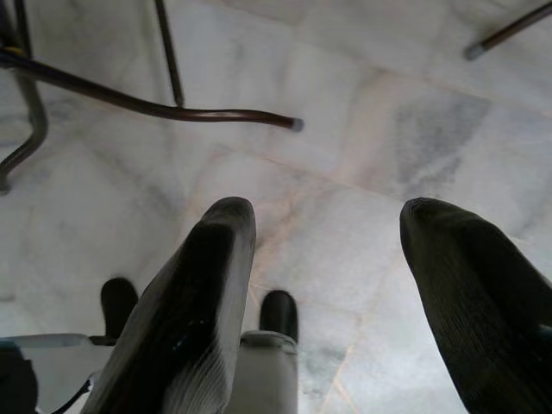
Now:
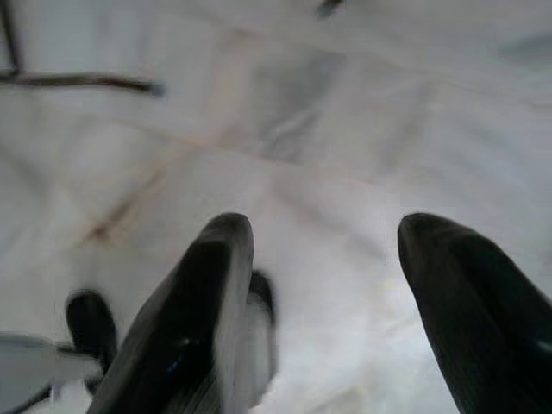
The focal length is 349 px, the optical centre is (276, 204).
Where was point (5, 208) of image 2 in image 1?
[134, 232]
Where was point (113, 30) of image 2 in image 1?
[249, 61]
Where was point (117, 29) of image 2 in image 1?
[254, 60]
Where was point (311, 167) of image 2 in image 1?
hidden
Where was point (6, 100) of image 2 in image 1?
[140, 124]
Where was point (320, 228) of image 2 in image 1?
hidden
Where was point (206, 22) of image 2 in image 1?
[344, 59]
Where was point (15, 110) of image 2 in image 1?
[148, 134]
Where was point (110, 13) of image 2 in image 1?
[248, 44]
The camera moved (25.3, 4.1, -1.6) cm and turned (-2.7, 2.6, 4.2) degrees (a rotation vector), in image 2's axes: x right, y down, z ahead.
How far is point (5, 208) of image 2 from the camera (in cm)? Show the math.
In image 1: (134, 232)
Lens distortion: small
With the camera's turn undone = (134, 232) rotated by (2.7, -2.6, -4.2) degrees = (118, 227)
Shift in x = 118 - 5 = 113 px
Pixels from centre = 118 - 276 = -158 px
Depth = (focal length · move right - pixels from centre · move ahead) / shift = (349 · 25.3 - (-158) · (-1.6)) / 113 = (8829.7 - 252.8) / 113 = 8576.9 / 113 = 75.9 cm
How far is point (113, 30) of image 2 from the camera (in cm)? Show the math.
In image 1: (249, 61)
Lens distortion: small
With the camera's turn undone = (249, 61) rotated by (2.7, -2.6, -4.2) degrees = (221, 44)
Shift in x = 221 - 113 = 108 px
Pixels from centre = 221 - 276 = -55 px
Depth = (focal length · move right - pixels from centre · move ahead) / shift = (349 · 25.3 - (-55) · (-1.6)) / 108 = (8829.7 - 88) / 108 = 8741.7 / 108 = 80.9 cm
